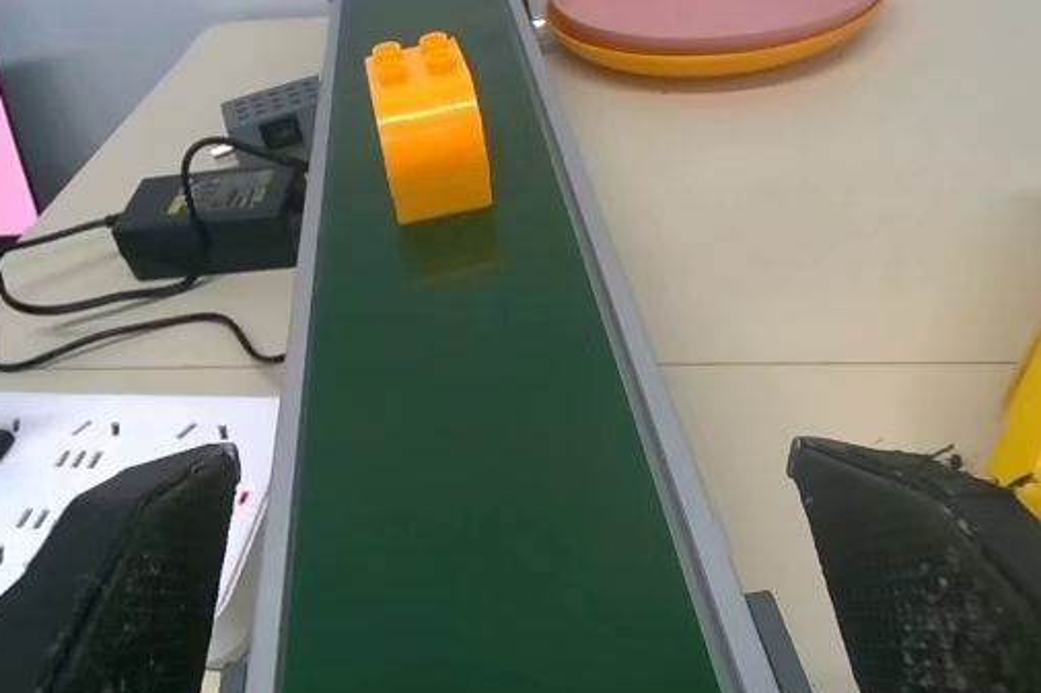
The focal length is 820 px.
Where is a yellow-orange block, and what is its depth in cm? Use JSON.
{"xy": [424, 97], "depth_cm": 25.7}
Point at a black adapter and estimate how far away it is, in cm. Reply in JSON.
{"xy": [252, 206], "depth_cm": 38.3}
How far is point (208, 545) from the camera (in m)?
0.089
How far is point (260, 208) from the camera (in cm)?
38.0
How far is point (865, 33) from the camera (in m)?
0.479
